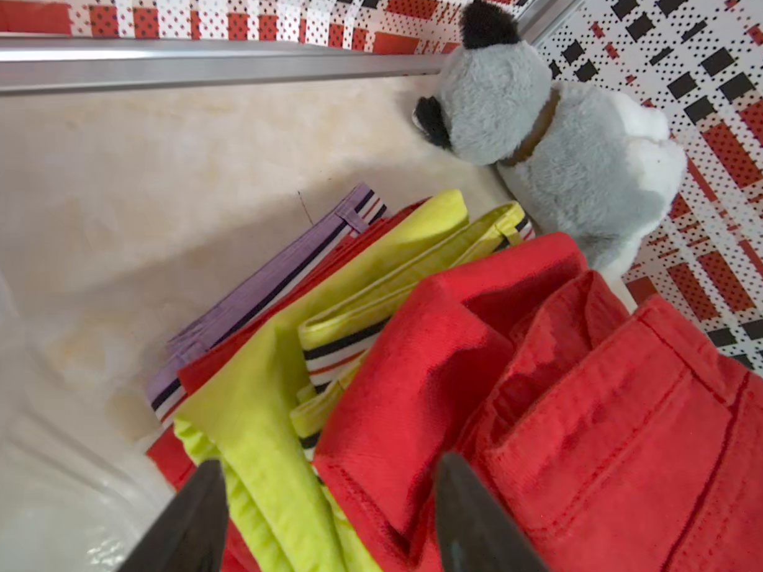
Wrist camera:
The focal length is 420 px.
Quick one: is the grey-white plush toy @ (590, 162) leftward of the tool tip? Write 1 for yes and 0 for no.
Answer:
0
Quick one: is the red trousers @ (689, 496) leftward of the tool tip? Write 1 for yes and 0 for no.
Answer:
0
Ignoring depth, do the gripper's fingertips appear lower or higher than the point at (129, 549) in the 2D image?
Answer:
Higher.
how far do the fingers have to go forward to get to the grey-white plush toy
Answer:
28.9 cm.
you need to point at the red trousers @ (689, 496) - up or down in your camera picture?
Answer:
Down.
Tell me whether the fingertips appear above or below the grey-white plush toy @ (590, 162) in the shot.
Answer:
Below.
